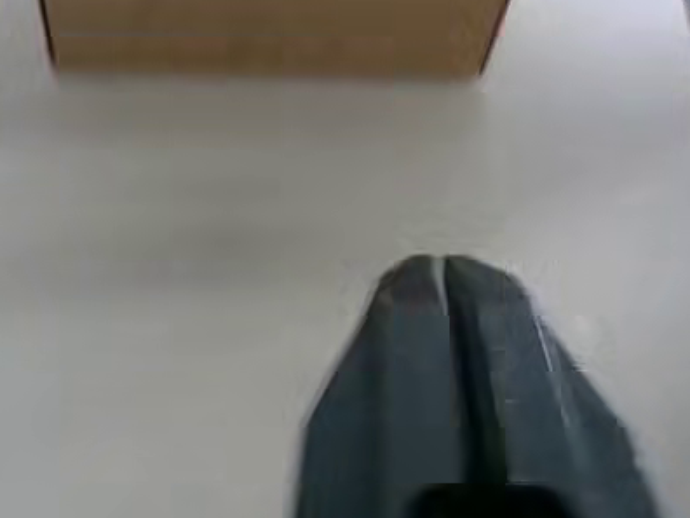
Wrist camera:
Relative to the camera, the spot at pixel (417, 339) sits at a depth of 2.7in.
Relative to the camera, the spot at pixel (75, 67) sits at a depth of 7.4in.
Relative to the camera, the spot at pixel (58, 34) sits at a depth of 7.4in.
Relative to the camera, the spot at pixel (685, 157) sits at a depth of 8.1in.
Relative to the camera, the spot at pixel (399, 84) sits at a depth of 8.0in.
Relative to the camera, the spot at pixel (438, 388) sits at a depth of 2.5in.
